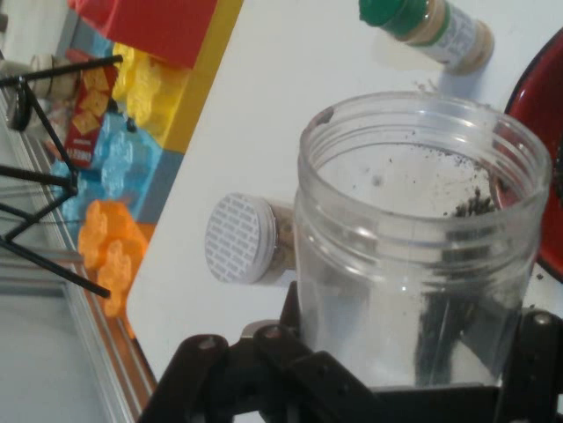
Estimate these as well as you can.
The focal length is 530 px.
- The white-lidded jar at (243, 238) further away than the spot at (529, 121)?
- Yes.
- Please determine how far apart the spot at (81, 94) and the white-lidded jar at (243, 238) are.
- 78.0 cm.
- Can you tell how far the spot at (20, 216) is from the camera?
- 113.1 cm.
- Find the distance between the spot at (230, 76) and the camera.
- 61.7 cm.
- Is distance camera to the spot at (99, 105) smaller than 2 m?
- Yes.
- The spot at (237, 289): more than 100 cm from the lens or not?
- No.
